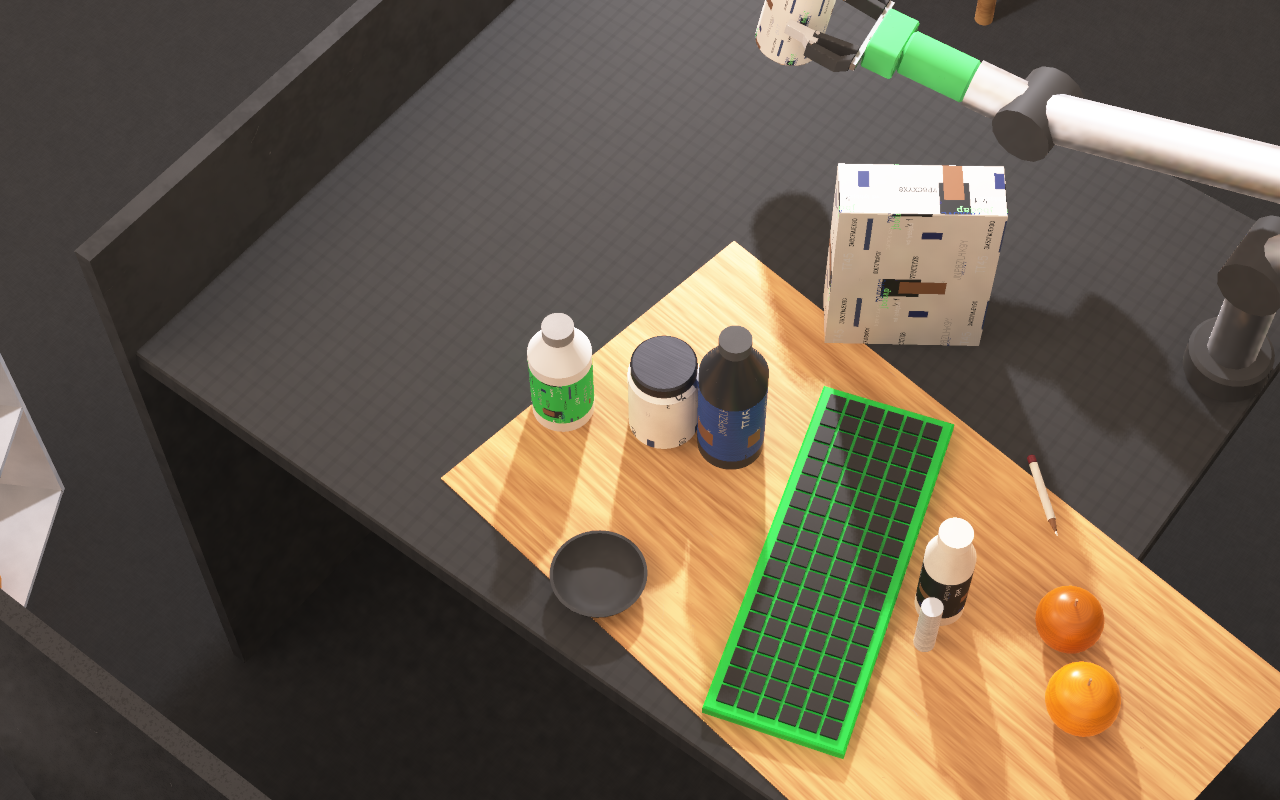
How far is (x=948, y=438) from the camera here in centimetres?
198.0

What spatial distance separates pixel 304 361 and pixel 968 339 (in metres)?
0.650

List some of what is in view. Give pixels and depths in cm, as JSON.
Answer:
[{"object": "keyboard", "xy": [829, 573], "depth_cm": 190.2}, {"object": "pen", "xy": [1042, 491], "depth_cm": 195.4}]

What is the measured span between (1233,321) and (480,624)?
3.611 ft

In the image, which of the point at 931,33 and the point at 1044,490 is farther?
the point at 931,33

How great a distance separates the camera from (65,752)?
2.012m

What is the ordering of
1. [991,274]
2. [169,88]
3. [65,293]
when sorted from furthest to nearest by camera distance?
[169,88] → [65,293] → [991,274]

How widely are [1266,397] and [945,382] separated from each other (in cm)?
97.2

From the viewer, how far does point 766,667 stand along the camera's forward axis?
1.849 meters

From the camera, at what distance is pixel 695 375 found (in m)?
1.918

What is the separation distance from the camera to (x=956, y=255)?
6.327 feet

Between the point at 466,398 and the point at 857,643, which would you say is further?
the point at 466,398

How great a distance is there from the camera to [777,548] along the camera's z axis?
191.3 cm

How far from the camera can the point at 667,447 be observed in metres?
1.983

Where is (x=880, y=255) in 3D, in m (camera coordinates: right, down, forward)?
(0.222, -0.133, 1.932)

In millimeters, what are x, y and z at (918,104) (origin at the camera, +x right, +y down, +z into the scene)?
(296, -314, 2222)

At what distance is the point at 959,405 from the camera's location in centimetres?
201.7

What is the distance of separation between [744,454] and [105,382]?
1.229m
